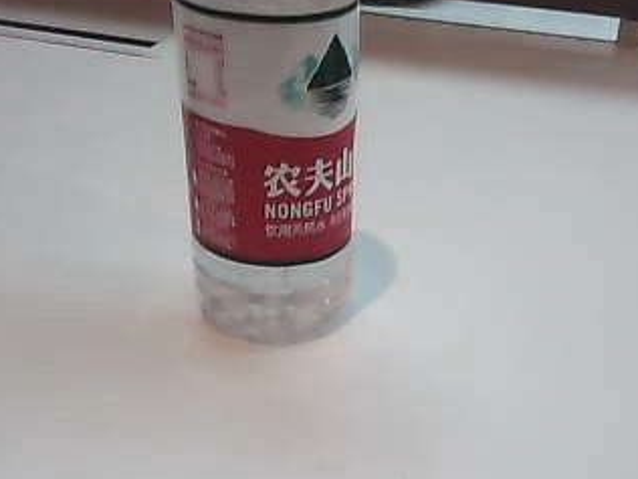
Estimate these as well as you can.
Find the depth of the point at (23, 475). Looks like 11.8 in.
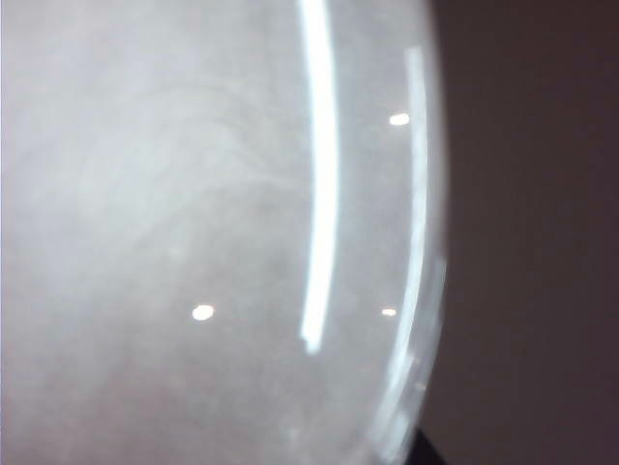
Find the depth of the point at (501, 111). Looks like 12.4 in.
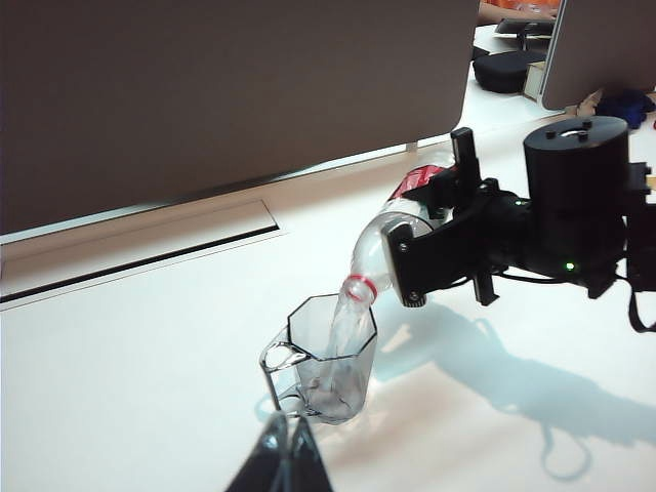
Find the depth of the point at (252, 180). Looks like 32.2 in.
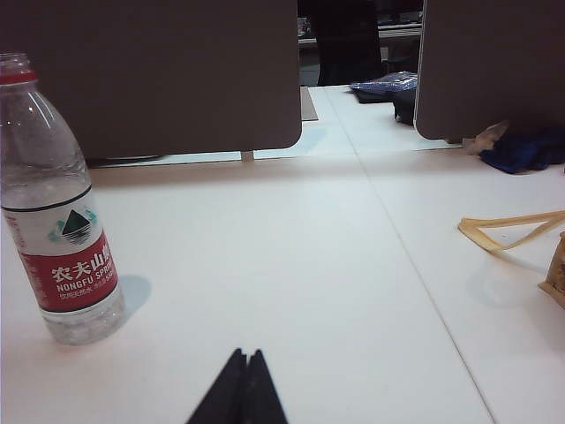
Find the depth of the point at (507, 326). Looks like 13.1 in.
